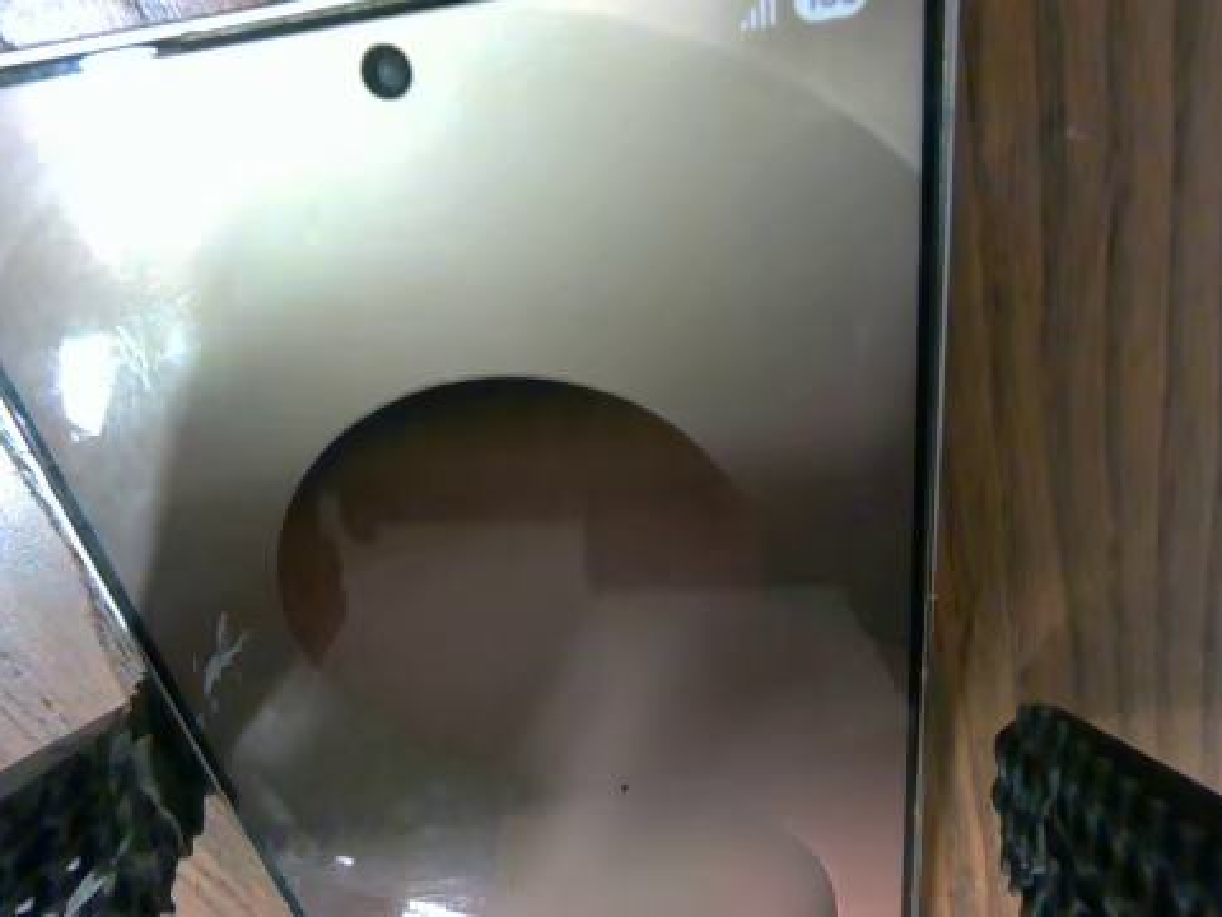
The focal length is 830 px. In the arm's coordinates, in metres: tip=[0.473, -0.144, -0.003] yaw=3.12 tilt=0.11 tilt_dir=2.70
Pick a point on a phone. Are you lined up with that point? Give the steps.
Phone: pixel (436, 289)
Going straight down, the gripper lands at: (608, 752)
Offset right in the picture ≈ -0.014 m
Offset up in the picture ≈ 0.056 m
Picture right, in the arm's axes = (cos(yaw), sin(yaw)) = (cos(3.12), sin(3.12)) = (-1.000, 0.022)
Picture up, in the arm's axes = (-sin(yaw), cos(yaw)) = (-0.022, -1.000)
Move = offset right × picture right + offset up × picture up = -0.014 × (-1.000, 0.022) + 0.056 × (-0.022, -1.000) = (0.013, -0.056) m
New position = tip + move = (0.473, -0.144) + (0.013, -0.056) = (0.486, -0.200) m
Distance to move = √(0.013² + (-0.056)²) = 0.057 m
Lined up (within 0.02 m)? 0.057 ≥ 0.02, so no
